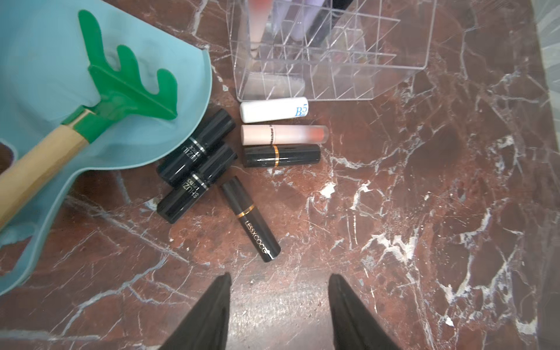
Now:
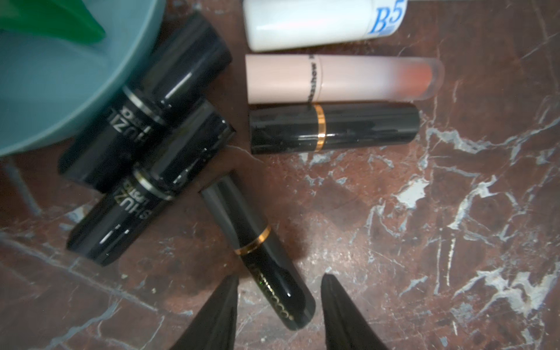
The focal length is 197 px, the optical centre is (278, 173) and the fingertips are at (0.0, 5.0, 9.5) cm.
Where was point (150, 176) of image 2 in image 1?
[200, 176]
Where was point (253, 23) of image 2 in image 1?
[244, 112]
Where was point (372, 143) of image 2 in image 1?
[302, 163]
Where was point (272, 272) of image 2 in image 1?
[257, 226]
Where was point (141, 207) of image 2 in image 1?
[195, 191]
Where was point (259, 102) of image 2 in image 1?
[248, 144]
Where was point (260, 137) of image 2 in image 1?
[250, 159]
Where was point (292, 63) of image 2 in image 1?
[262, 128]
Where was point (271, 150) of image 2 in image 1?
[255, 164]
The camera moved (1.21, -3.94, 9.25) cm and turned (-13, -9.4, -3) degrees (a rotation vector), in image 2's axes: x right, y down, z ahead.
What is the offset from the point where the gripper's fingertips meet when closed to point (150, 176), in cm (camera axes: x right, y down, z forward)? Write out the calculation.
In image 1: (200, 176)
Lens distortion: small
Without the rotation = (200, 176) rotated by (13, 9.4, 3) degrees = (235, 128)
Parallax in x = 235 - 150 = 85 px
Pixels from centre = 235 - 278 = -43 px
Depth = (focal length * move right - pixels from centre * move ahead) / parallax = (197 * 1.21 - (-43) * 9.25) / 85 = (238.37 - (-397.75)) / 85 = 636.12 / 85 = 7.5 cm
Right of the camera = (x - centre x) * depth / focal length = (150 - 278) * 7.5 / 197 = -4.9 cm
Down from the camera = (y - centre y) * depth / focal length = (176 - 173) * 7.5 / 197 = 0.1 cm
From the fingertips = (right, down, depth) - fingertips = (-4.9, 0.1, 7.5) - (0.0, 5.0, 9.5) = (-4.9, -4.9, -2.0) cm
Between the fingers? no
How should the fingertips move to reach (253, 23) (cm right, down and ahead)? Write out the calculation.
In image 1: (244, 112)
Lens distortion: small
Without the rotation = (244, 112) rotated by (13, 9.4, 3) degrees = (280, 59)
Parallax in y = 59 - 23 = 36 px
Pixels from centre = 59 - 173 = -114 px
Depth = (focal length * move down - pixels from centre * move ahead) / parallax = (197 * (-3.94) - (-114) * 9.25) / 36 = (-776.18 - (-1054.5)) / 36 = 278.32 / 36 = 7.7 cm
Right of the camera: about -1.0 cm
Down from the camera: about -5.6 cm
From the fingertips = (right, down, depth) - fingertips = (-1.0, -5.6, 7.7) - (0.0, 5.0, 9.5) = (-1.0, -10.6, -1.8) cm
Between the fingers? no
